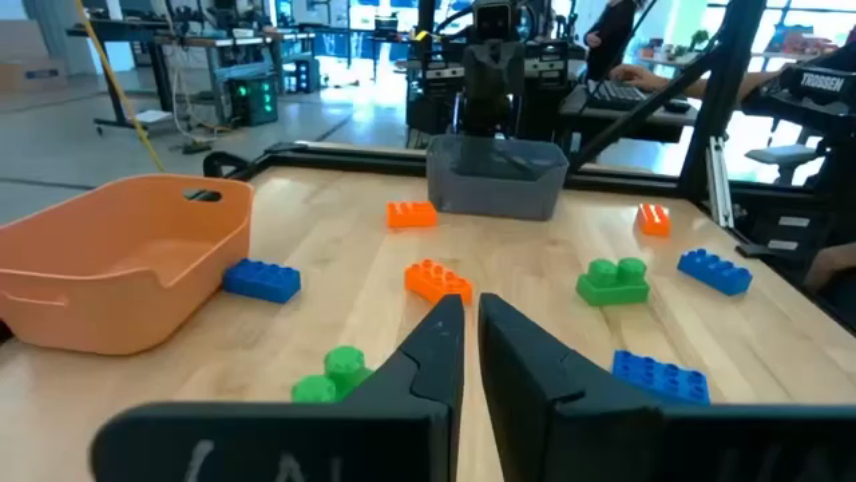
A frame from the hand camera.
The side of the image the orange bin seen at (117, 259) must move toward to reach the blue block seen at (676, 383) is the right.
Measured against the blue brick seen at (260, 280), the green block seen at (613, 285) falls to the right in the image.
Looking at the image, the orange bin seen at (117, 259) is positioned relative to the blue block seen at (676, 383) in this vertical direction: up.
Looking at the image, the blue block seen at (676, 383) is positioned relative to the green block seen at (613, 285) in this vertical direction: down.
